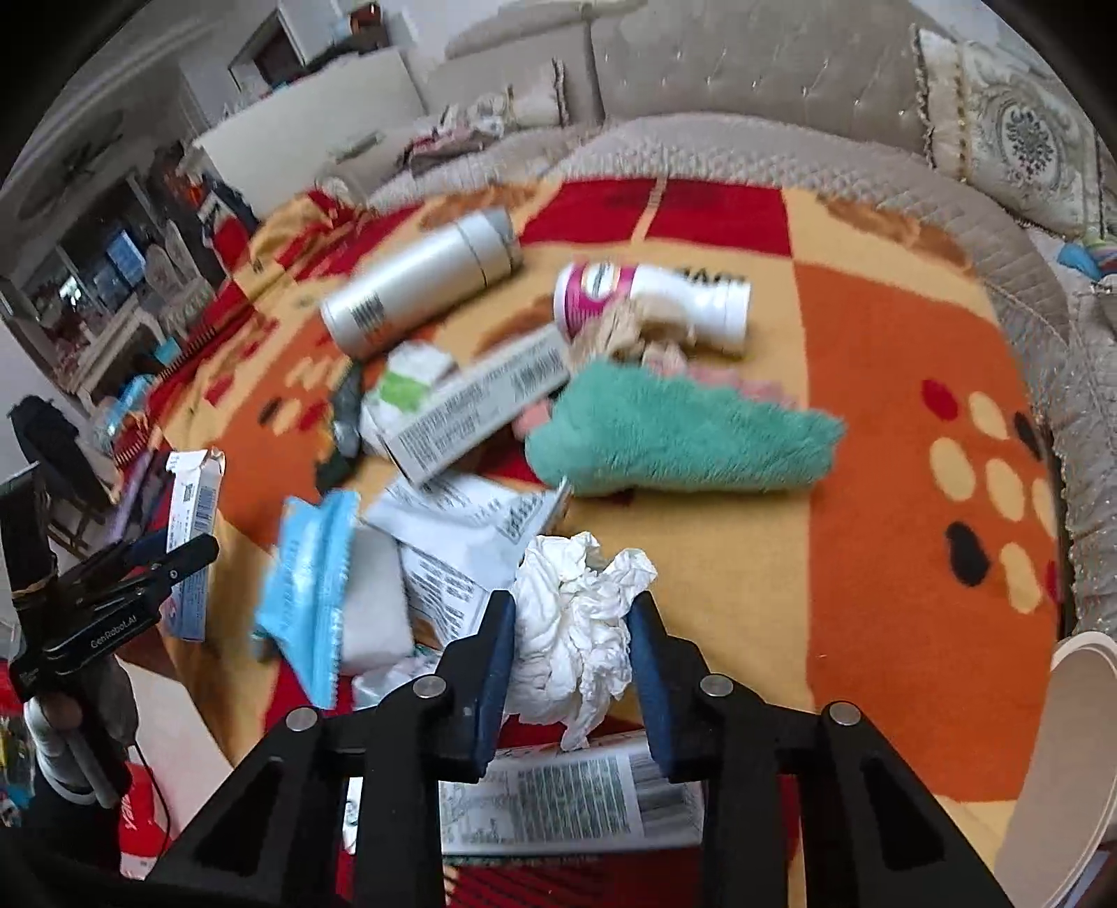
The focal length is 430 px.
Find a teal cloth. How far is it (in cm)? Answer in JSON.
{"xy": [684, 436], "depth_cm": 15.4}
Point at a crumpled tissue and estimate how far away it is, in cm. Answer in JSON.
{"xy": [579, 621], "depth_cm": 10.8}
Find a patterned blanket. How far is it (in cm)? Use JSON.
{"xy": [873, 594], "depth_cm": 14.1}
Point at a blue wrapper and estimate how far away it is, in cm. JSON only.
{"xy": [307, 580], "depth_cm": 14.6}
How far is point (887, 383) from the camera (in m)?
0.19
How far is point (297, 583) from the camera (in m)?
0.15
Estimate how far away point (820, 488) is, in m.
0.17
